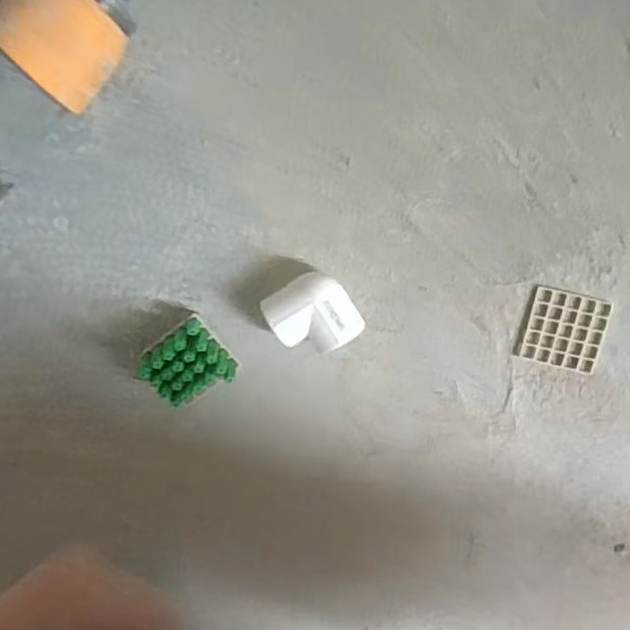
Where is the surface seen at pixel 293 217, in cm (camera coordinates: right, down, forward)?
(-1.2, -5.4, 34.8)

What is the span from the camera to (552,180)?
1.100 feet

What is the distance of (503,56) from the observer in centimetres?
32.8

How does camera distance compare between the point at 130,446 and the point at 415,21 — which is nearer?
the point at 415,21

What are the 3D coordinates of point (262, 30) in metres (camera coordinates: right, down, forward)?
(-0.027, -0.148, 0.330)

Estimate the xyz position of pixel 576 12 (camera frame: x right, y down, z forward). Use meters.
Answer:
(0.132, -0.152, 0.319)

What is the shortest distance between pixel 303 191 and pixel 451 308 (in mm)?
104

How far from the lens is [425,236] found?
1.130 ft

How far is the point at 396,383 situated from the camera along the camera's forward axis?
0.359 m

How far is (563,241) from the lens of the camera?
340 mm

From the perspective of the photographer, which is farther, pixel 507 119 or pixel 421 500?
pixel 421 500

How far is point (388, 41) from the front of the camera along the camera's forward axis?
1.079 ft

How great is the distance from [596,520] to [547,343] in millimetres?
107

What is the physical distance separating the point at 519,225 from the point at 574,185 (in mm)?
35

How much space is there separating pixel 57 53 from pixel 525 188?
24.2cm

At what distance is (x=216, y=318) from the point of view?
361 millimetres

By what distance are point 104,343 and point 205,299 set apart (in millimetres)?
65

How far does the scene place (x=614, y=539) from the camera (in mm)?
360

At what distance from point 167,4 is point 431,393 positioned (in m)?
0.254

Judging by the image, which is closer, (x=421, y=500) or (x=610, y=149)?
(x=610, y=149)

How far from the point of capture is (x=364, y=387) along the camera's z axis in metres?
0.361
